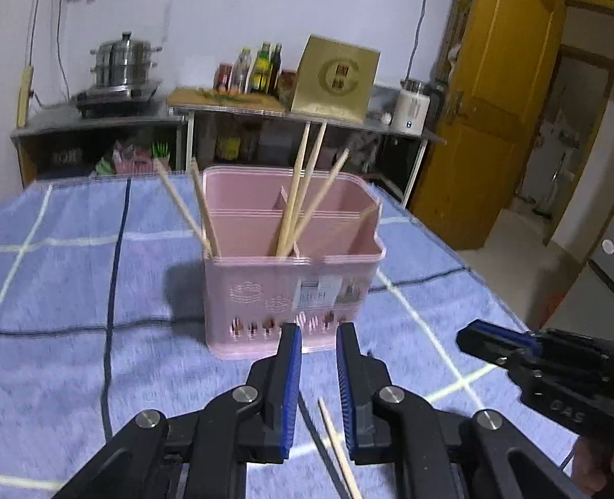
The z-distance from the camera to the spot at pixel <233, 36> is 124 centimeters.
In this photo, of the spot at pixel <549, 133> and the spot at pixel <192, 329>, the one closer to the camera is the spot at pixel <192, 329>.
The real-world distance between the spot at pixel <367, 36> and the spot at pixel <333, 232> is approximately 158 centimeters.
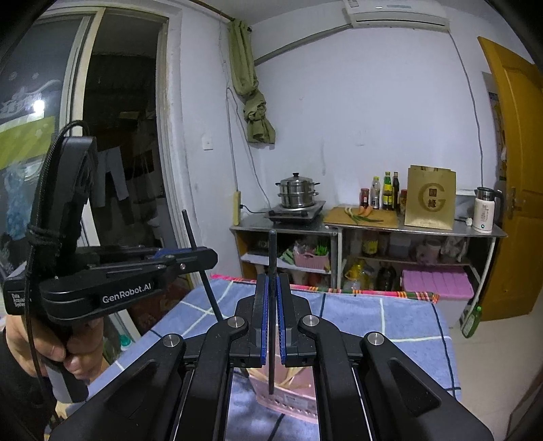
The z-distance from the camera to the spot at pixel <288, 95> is 144 centimeters.
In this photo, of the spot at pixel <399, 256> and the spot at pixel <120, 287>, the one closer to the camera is the spot at pixel <120, 287>.
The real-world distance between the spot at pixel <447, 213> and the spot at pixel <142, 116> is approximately 347 centimeters.
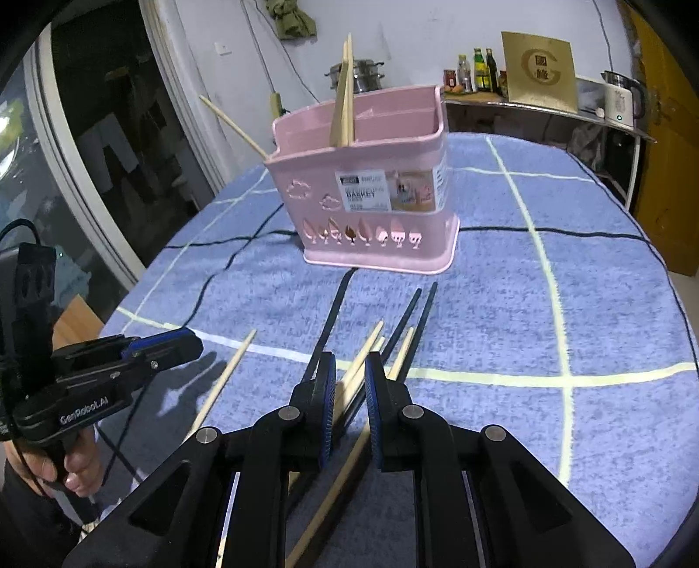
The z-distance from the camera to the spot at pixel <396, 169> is 16 centimeters.
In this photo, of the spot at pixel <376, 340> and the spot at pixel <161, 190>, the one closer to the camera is the spot at pixel <376, 340>.
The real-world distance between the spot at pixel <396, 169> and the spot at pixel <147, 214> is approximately 344 centimeters.
